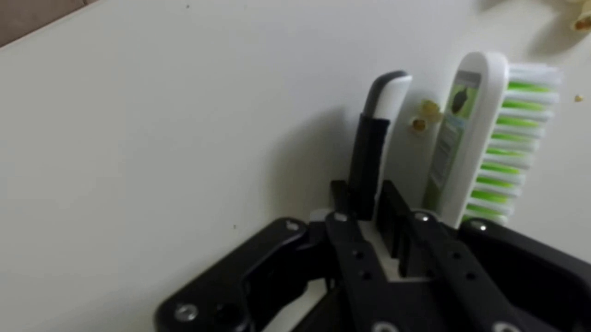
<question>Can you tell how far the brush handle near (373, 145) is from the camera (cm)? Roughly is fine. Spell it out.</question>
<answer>fourteen centimetres</answer>
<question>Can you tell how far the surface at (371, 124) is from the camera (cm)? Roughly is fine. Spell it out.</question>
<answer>fourteen centimetres</answer>
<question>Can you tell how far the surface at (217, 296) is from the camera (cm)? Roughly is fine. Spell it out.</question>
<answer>nine centimetres</answer>
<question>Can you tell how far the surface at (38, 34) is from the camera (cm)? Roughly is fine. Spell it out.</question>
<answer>sixteen centimetres</answer>
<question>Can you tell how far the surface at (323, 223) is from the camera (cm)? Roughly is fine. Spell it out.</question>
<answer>thirteen centimetres</answer>
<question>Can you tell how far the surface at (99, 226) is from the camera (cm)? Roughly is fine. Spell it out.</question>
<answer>eighteen centimetres</answer>
